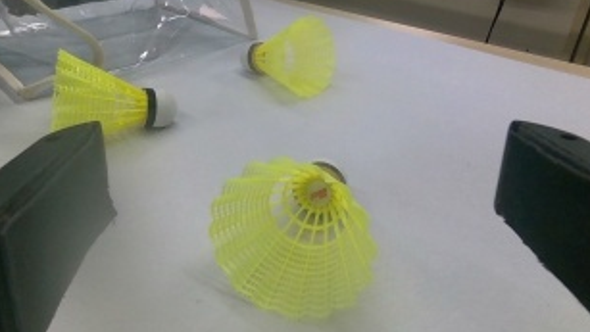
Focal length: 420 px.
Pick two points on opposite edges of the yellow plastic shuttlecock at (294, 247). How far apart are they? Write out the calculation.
Actual size ~ 6.1 cm
Opposite edges: (272, 160), (311, 315)
Apparent size = sqrt((311 - 272)**2 + (315 - 160)**2) = 160 px
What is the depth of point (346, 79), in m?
0.37
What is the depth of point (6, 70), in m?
0.35
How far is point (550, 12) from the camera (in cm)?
138.9
